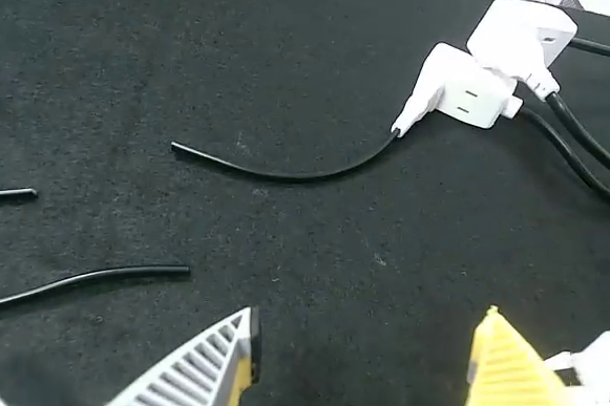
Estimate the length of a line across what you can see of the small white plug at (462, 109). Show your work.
Actual size ≈ 4.7 cm
Edges: (415, 85), (491, 124)
Size in pixels = √((491 − 415)² + (124 − 85)²) = 85 px
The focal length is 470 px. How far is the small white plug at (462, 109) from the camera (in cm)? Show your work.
Depth = focal length × actual size / size in pixels = 470 × 4.7 / 85 = 26.0 cm
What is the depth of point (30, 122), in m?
0.22
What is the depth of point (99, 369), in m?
0.16
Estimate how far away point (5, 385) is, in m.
0.16
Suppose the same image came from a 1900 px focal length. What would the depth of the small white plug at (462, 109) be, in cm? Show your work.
Depth = focal length × actual size / size in pixels = 1900 × 4.7 / 85 = 105.1 cm
